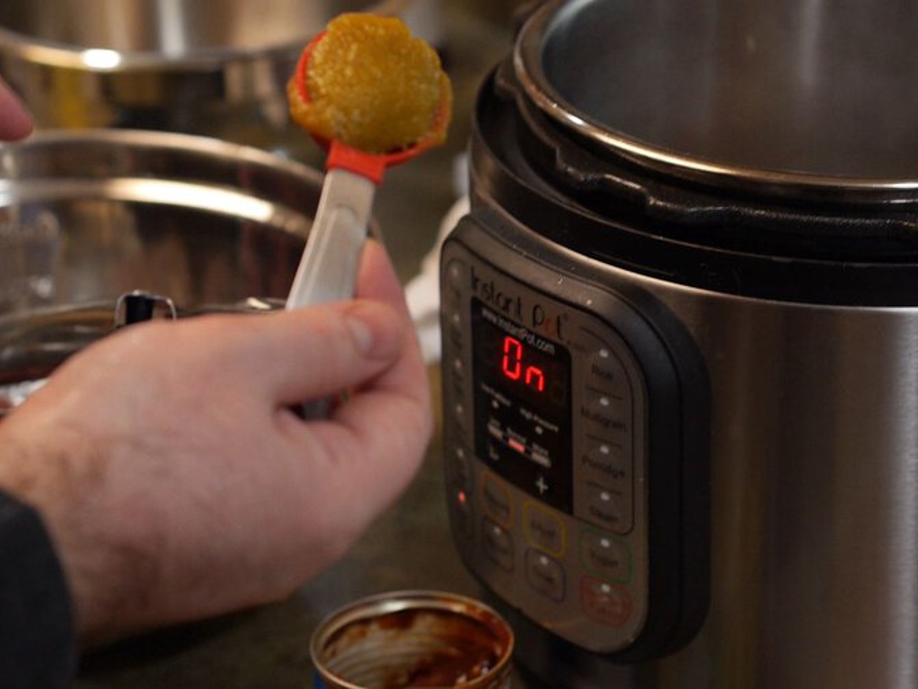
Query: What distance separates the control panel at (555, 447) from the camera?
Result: roughly 830 millimeters
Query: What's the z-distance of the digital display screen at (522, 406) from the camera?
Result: roughly 839 millimeters
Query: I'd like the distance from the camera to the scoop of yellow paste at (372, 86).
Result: roughly 859 millimeters
